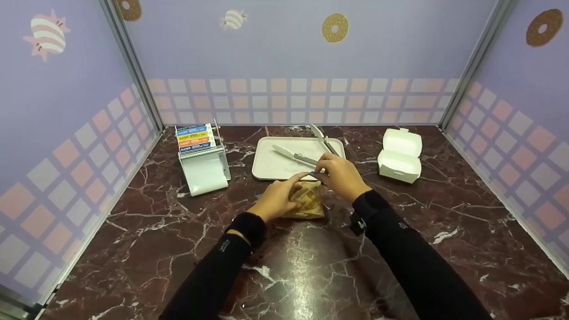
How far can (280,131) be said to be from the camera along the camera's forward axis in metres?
0.955

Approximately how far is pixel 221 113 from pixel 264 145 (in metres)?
0.274

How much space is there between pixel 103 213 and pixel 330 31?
0.929 meters

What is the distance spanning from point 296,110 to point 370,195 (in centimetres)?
59.2

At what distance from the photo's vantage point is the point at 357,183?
0.531m

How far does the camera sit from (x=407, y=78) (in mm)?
915

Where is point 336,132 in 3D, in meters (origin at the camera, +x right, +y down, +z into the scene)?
(0.207, -0.110, 0.948)

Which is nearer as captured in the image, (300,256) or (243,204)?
(300,256)

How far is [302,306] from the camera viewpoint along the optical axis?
474 millimetres

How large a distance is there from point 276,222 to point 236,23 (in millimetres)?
655

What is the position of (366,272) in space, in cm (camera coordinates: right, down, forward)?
(18.5, 25.4, 52.9)

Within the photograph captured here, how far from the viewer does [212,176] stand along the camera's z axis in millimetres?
701

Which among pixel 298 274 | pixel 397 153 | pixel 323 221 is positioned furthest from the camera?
pixel 397 153

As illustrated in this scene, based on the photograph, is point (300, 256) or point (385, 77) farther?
point (385, 77)

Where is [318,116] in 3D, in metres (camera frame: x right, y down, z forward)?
(0.144, -0.185, 1.018)

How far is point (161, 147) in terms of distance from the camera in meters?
0.877

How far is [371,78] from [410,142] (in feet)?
0.932

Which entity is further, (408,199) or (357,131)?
(357,131)

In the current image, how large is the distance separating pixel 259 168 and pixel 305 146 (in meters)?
0.198

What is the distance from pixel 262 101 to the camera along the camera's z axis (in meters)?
0.968

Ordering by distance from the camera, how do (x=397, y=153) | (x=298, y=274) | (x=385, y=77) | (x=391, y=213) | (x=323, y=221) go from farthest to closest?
(x=385, y=77) → (x=397, y=153) → (x=323, y=221) → (x=298, y=274) → (x=391, y=213)

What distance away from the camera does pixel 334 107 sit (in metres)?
0.989

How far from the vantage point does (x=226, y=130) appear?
0.974m
